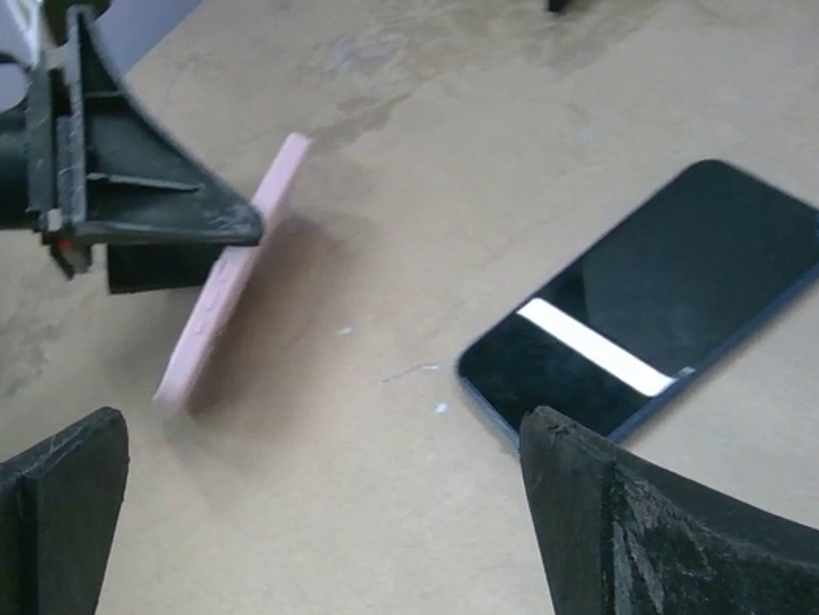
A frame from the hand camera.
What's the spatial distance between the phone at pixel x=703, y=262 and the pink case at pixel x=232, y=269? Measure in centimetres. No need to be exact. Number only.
20
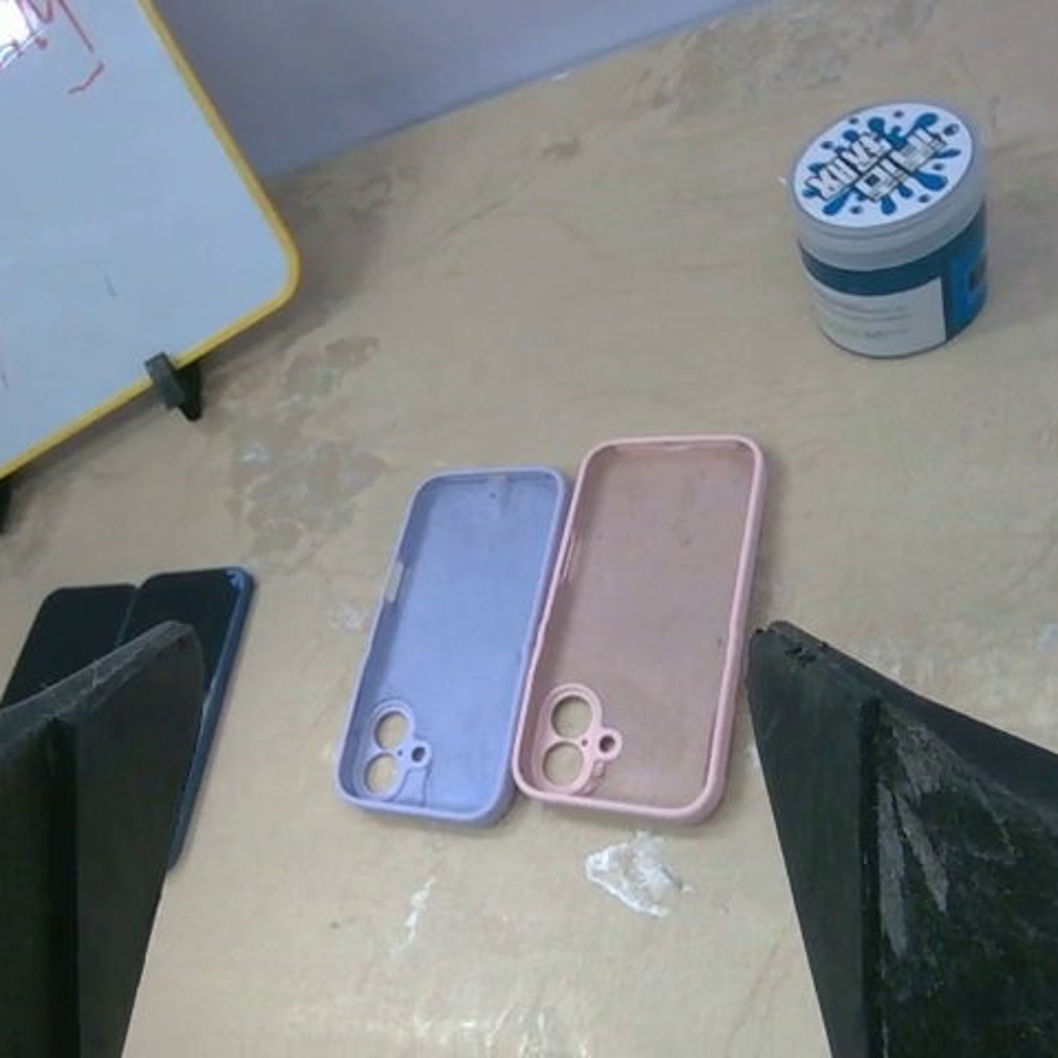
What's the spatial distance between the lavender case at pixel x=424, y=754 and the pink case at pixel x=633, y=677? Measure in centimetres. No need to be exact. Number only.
9
